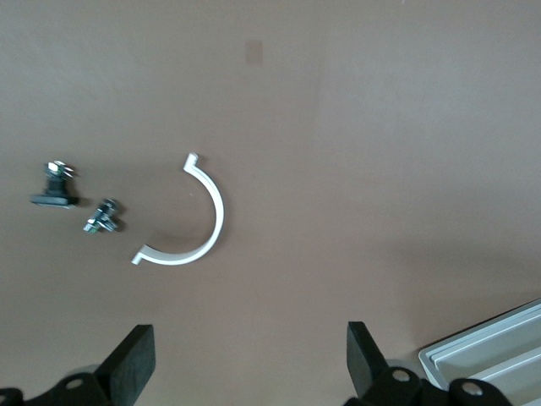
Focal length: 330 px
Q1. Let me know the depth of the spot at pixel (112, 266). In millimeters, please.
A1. 527mm.

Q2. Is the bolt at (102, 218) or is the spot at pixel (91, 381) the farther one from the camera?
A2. The bolt at (102, 218).

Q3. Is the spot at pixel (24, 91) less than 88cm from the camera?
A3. Yes.

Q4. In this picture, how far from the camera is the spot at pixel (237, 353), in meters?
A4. 0.574m.

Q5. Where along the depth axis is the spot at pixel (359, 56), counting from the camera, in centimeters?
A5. 46.1cm.

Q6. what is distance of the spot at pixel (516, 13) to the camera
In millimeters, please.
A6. 452mm.

